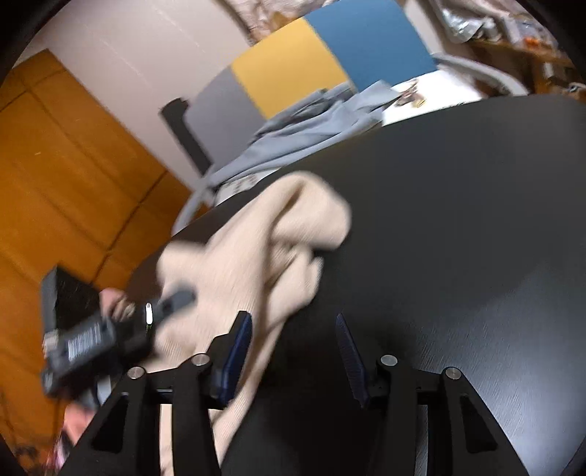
The surface at 182,166 and the surface at 423,173 differ in depth, and the closer of them is the surface at 423,173.
The depth of the surface at 269,114 is 31.0 inches.
Of the two, the surface at 464,220 and the surface at 298,158, the one nearest the camera is the surface at 464,220.
